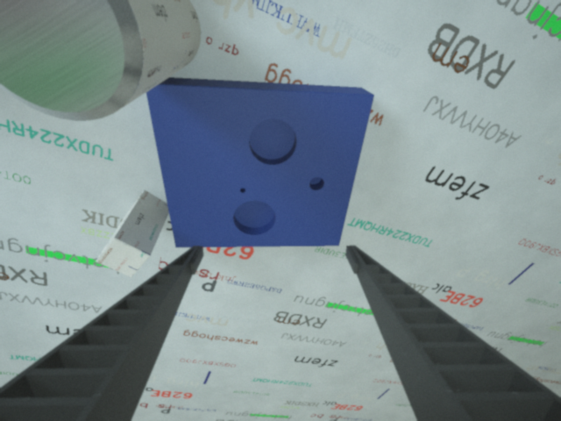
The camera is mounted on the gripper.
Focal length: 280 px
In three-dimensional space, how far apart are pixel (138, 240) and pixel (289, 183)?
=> 0.127 m.
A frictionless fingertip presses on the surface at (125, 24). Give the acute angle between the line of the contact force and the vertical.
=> 45 deg.
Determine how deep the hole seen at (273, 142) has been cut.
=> 0.011 m.
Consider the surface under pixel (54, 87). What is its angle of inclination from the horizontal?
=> 0 deg.
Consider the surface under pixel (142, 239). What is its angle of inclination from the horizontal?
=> 90 deg.
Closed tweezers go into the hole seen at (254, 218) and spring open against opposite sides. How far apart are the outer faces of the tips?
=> 0.038 m.
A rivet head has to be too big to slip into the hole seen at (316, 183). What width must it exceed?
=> 0.013 m.
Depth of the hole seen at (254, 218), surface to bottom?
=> 0.012 m.
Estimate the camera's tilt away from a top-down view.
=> 34 deg.
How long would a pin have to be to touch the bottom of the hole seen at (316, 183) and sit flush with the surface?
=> 0.011 m.
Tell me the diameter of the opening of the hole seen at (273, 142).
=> 0.037 m.
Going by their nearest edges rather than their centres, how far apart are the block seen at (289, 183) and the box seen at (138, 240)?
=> 0.005 m.
